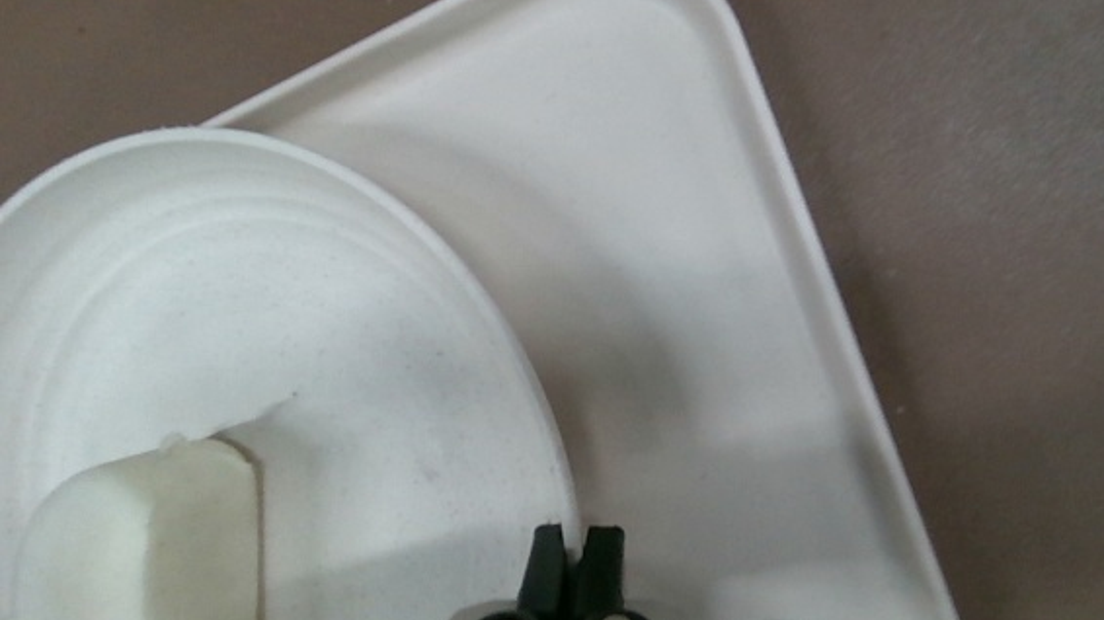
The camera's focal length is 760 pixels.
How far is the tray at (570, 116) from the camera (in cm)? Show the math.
Actual size ≈ 17.1 cm
Opposite edges: (421, 10), (951, 603)
Size in the image = √((951 - 421)² + (603 - 10)²) = 795 px
Depth = focal length × actual size / size in the image = 760 × 17.1 / 795 = 16.3 cm
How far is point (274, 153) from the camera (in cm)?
16.5
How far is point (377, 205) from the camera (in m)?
0.165
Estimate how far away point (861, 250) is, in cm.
16.1
